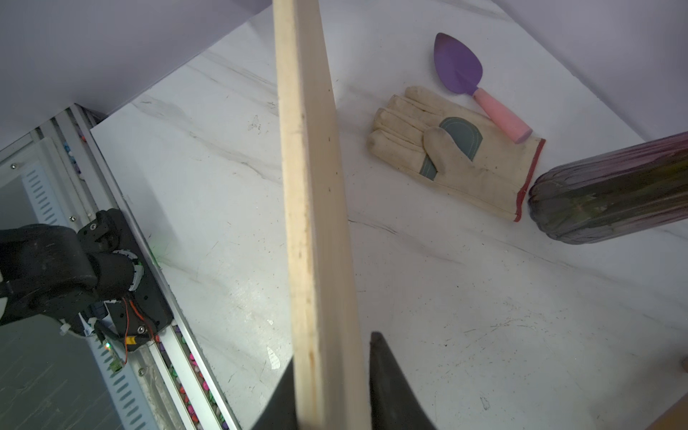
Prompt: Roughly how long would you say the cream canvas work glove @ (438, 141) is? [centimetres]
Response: 24.7 cm

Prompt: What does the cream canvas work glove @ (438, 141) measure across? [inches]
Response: 5.4 in

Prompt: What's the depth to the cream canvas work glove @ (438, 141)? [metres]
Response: 0.365 m

